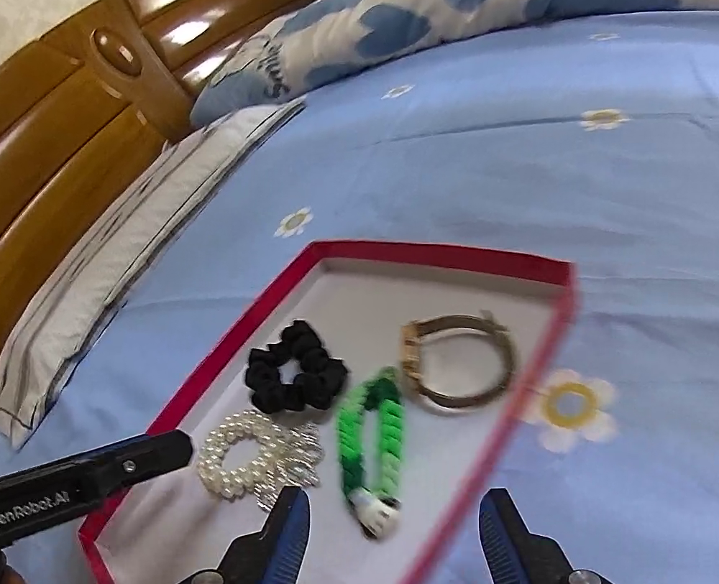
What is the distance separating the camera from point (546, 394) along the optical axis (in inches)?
7.54

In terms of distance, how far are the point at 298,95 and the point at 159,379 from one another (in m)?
0.717

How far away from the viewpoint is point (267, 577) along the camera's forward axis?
7.5 centimetres

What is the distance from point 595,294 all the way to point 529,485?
0.117 meters

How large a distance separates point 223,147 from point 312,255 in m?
0.485

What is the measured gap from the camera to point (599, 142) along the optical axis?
1.054ft

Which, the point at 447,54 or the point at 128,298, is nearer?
the point at 128,298

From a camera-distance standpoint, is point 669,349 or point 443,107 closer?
point 669,349

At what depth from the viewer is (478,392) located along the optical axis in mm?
210

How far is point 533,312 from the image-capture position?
0.759ft

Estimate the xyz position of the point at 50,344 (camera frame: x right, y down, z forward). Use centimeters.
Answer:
(-42.8, 4.8, 50.3)

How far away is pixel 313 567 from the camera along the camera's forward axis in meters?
0.175

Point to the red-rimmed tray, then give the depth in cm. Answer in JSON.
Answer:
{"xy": [456, 266], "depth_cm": 27.3}

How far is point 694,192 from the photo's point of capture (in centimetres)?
23.5

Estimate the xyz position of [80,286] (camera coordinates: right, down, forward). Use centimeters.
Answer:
(-40.7, -2.8, 55.9)

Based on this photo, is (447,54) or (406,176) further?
(447,54)

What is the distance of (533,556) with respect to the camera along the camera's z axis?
0.075 m

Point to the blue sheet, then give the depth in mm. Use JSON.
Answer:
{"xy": [704, 215], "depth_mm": 219}

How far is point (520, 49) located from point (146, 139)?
0.873 metres
